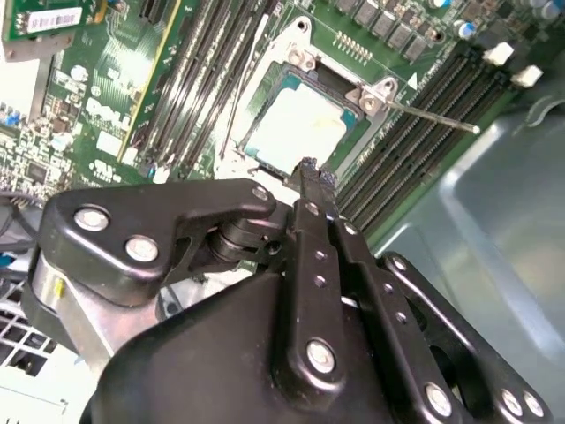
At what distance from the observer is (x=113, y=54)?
0.609ft

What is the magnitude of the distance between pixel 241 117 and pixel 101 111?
0.083 meters

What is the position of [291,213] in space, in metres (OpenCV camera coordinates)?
(0.004, 0.001, 0.118)

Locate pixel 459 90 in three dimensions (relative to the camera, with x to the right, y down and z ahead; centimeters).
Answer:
(9.6, -6.4, 18.6)

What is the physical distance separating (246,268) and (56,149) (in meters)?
0.150

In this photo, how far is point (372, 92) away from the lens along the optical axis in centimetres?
18.7

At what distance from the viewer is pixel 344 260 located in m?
0.109

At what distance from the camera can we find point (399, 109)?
0.177 meters

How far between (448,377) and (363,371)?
0.131 feet

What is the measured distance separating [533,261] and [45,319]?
0.169 m

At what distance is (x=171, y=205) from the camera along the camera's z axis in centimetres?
8.7

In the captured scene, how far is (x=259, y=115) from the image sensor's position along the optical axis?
198 millimetres

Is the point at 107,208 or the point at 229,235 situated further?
the point at 229,235

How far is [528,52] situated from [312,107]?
110 mm

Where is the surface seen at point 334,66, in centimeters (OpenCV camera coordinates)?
(2.7, -7.4, 18.0)

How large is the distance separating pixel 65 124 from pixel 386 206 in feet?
0.664

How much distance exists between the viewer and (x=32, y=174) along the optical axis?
0.227 meters

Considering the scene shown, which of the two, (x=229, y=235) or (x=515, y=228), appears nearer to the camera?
(x=229, y=235)

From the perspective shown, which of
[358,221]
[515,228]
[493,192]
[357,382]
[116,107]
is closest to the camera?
[357,382]

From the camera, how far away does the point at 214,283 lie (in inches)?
11.08

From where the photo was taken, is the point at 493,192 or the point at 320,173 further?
the point at 493,192

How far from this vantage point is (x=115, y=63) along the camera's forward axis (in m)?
0.188

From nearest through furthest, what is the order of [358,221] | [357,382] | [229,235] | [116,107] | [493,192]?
[357,382], [229,235], [493,192], [116,107], [358,221]
